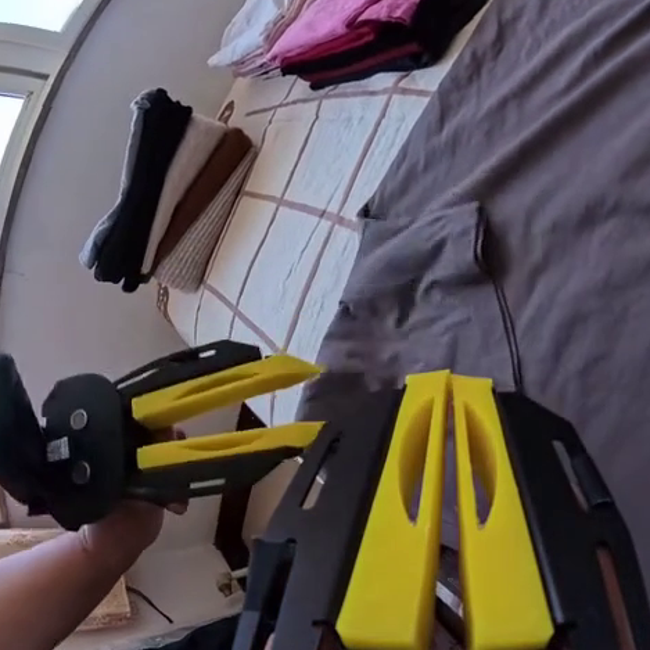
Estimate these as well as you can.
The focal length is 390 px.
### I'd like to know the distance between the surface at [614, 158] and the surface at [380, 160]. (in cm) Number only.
28.6

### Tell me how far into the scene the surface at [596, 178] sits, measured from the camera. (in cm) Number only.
25.9

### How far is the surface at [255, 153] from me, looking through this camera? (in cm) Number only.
80.4

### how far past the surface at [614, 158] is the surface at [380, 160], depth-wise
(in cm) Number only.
23.2

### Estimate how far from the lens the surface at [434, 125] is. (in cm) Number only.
41.2

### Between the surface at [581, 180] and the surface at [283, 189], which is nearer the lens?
surface at [581, 180]

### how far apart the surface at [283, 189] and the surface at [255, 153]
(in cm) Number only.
20.1

